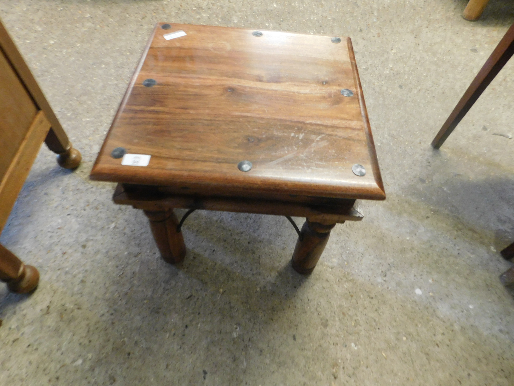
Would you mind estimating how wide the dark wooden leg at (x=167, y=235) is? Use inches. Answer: 2.1 inches
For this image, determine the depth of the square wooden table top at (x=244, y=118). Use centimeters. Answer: 72.3 centimeters
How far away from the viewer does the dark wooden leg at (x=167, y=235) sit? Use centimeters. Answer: 82.7 centimeters
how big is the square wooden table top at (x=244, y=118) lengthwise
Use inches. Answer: 16.7 inches
